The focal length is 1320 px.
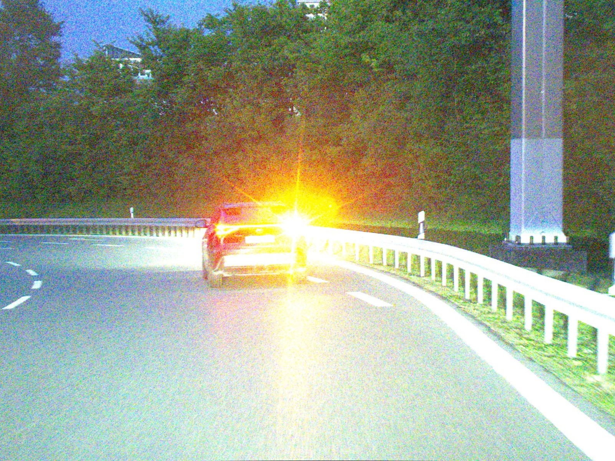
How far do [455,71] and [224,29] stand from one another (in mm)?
23525

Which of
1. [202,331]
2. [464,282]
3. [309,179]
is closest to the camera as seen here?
[202,331]

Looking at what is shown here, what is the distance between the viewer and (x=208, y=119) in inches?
2317

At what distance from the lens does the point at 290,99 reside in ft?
177

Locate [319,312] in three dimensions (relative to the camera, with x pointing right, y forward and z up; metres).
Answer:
(0.18, 18.64, -1.16)

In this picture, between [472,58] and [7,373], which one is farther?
[472,58]

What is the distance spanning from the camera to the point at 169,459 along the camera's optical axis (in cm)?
791

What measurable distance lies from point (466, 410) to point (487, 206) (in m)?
24.3

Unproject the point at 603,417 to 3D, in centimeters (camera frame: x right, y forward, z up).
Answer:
(214, 950, -134)

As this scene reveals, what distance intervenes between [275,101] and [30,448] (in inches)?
1815

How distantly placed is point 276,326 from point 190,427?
7.70 metres

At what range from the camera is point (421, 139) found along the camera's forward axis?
39.4 m

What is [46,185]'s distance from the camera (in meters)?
70.6

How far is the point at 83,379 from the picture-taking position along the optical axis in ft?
38.7

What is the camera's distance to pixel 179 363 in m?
12.9

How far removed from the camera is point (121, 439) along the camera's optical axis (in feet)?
28.5

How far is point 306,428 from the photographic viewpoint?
9014 mm

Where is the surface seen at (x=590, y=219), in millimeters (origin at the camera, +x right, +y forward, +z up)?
(5893, 27357, 237)

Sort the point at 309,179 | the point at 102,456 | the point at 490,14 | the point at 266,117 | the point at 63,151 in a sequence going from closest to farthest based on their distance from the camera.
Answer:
the point at 102,456 → the point at 490,14 → the point at 309,179 → the point at 266,117 → the point at 63,151

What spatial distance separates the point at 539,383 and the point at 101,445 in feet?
14.3

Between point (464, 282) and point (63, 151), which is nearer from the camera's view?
point (464, 282)

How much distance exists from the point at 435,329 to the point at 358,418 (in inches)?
263

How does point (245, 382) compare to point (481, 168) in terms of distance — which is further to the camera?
point (481, 168)
